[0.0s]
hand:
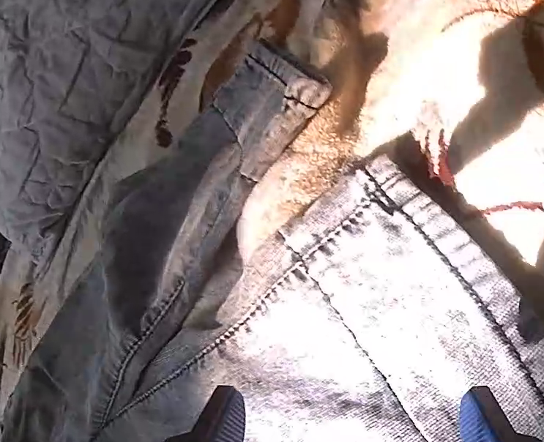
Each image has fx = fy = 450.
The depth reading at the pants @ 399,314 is 16.8 cm.
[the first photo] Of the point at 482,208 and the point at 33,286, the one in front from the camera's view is the point at 482,208.
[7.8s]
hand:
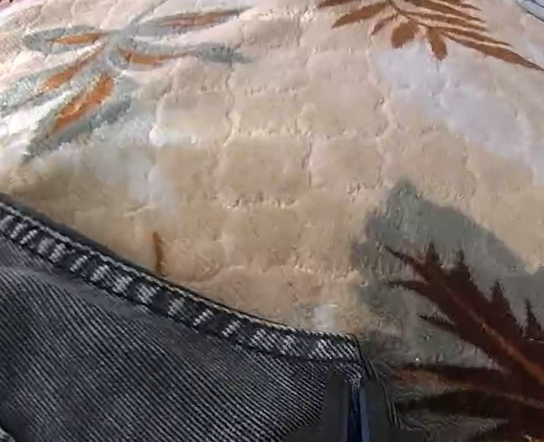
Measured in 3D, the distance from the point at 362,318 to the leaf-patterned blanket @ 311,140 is 7.5 cm.
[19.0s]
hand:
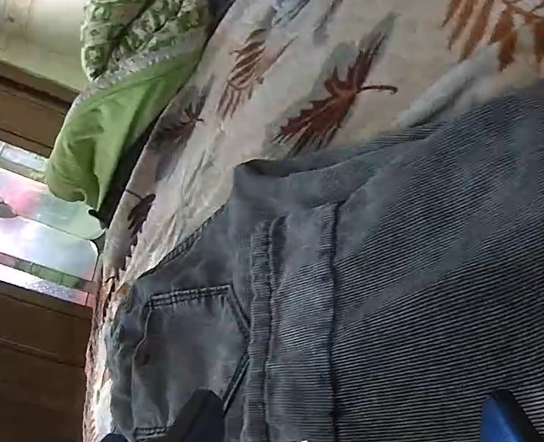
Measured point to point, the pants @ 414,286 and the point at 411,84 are 13.8 cm apart.
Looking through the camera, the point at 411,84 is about 24.3 cm away.
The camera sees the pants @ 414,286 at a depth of 15.6 cm.
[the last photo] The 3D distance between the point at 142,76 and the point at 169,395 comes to 49.5 cm.
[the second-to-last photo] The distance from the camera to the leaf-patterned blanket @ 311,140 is 17.4 cm.
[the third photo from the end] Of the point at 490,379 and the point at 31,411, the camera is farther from the point at 31,411.
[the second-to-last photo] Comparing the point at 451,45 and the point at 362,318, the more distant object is the point at 451,45.
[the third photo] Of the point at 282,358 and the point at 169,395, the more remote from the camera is the point at 169,395.
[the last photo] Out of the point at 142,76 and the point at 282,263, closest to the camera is the point at 282,263.
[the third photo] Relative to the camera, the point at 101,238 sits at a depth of 117.2 cm.
